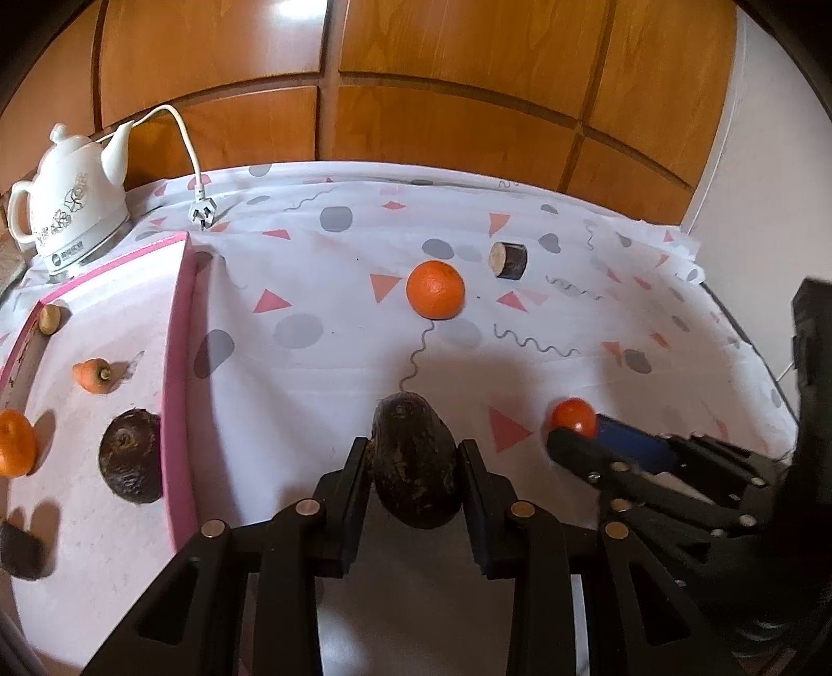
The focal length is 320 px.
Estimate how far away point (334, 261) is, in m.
0.24
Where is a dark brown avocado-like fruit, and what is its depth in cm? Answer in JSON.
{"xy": [414, 462], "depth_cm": 9.6}
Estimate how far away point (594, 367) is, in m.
0.21
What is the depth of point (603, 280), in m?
0.31
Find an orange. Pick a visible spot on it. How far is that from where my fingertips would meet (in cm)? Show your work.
Where the fingertips would meet: pixel (412, 445), depth ~ 13.1 cm
Orange: pixel (435, 289), depth ~ 19.7 cm
Ahead = object depth - fingertip depth = 19.7 - 13.1 = 6.6 cm
Right of the fingertips ~ 1.5 cm
Down from the fingertips ~ -8.1 cm
Distance = sqrt(ahead**2 + right**2 + down**2) = sqrt(6.6**2 + 1.5**2 + (-8.1)**2) = 10.6 cm
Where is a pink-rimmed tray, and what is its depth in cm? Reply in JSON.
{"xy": [179, 333], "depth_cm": 13.9}
